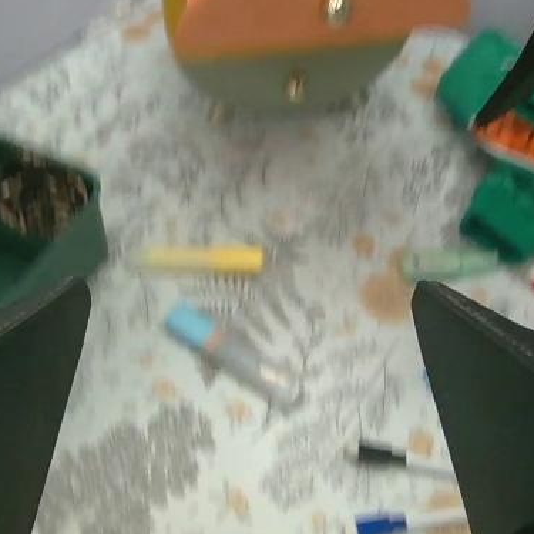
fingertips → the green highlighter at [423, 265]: 35.0cm
